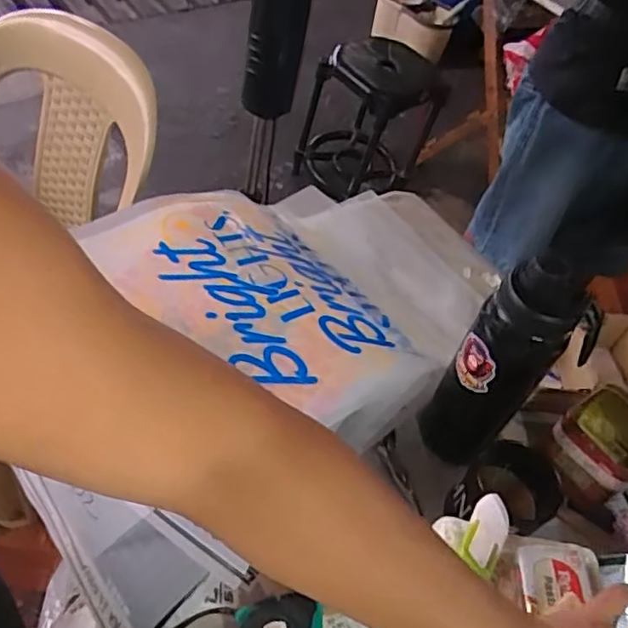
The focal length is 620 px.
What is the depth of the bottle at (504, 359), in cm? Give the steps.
Edge pixels: (567, 262), (440, 459)
Real size ≈ 21.3 cm
Size in the image = sqrt((567 - 440)^2 + (459 - 262)^2) = 234 px
Distance = focal length * real size / size in the image = 620 * 21.3 / 234 = 56.4 cm
